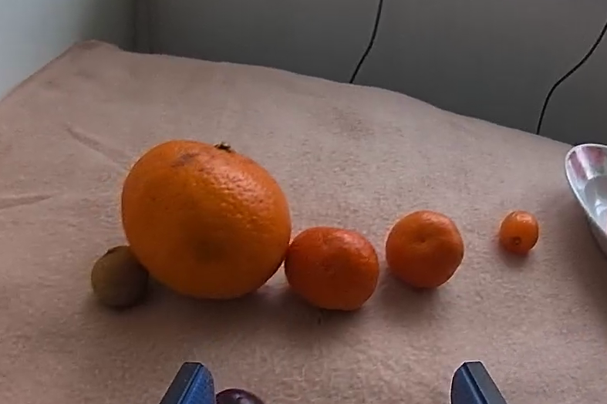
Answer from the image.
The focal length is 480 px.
Planning a pinch grasp: is the big orange located at (203, 213) narrower than the 0.05 m finger gap? no
From the camera's point of view, which is nearer: the big orange located at (203, 213) or the flowered plate? big orange
